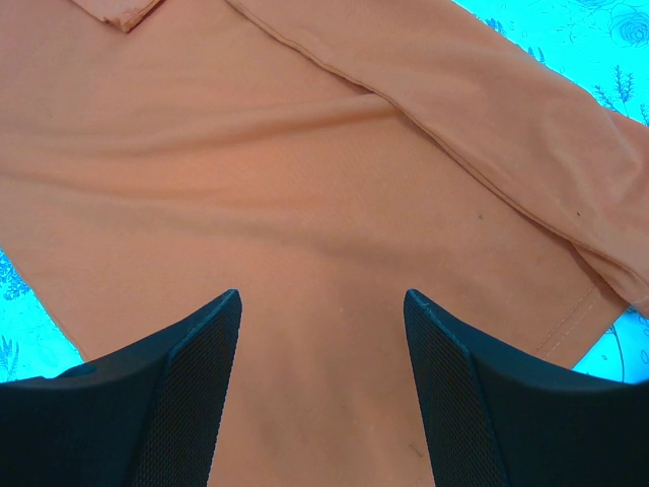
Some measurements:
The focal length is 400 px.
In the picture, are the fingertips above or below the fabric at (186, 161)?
below
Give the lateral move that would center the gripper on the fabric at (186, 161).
3.8 in left
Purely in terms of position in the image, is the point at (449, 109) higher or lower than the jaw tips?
higher
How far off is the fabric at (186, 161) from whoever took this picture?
10.9 in
